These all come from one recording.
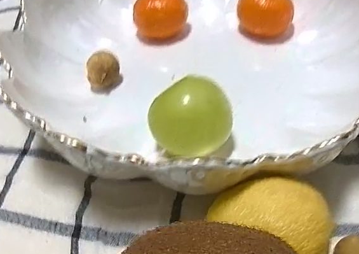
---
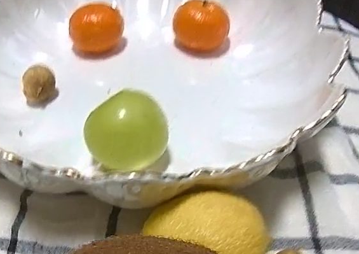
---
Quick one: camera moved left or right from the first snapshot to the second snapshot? Right.
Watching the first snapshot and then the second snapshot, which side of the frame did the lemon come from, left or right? Right.
